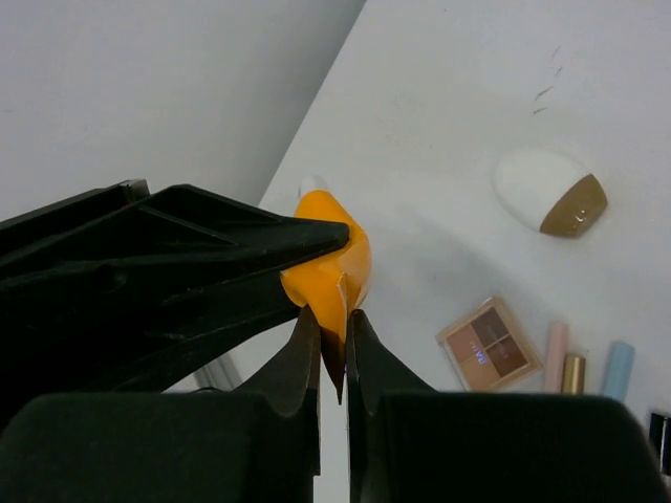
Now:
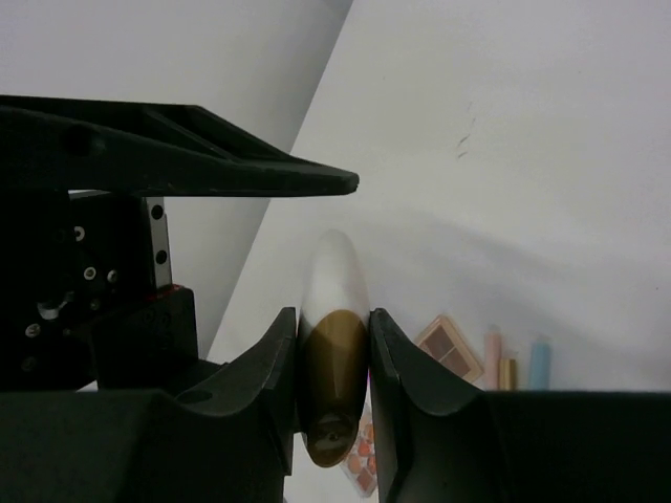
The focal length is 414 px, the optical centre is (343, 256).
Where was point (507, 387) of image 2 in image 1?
[574, 388]
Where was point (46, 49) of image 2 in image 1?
out of view
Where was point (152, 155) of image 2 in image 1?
moved
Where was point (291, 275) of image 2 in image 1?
hidden
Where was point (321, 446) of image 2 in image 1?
moved
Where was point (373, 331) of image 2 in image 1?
on the gripper
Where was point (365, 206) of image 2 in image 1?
[407, 161]
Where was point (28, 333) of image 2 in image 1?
moved
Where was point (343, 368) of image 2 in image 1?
moved
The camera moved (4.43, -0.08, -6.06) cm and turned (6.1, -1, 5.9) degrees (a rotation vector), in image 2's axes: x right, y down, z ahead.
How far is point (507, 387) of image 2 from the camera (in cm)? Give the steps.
Same point in image 1: (574, 388)
Lens distortion: small
Corrected for the turn = (574, 388) rotated by (-6.1, 1, -5.9) degrees = (608, 414)
Disparity in x = 608 - 507 = 101 px
Pixels from centre = 608 - 343 = 265 px
Depth = (focal length × move right - pixels from centre × move ahead) / disparity = (414 × 4.43 - 265 × (-6.06)) / 101 = (1834.02 - (-1605.9)) / 101 = 3439.92 / 101 = 34.1 cm
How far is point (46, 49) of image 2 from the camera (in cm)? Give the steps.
Same point in image 1: out of view, so can't triangulate
Depth by eye ≈ 57.4 cm
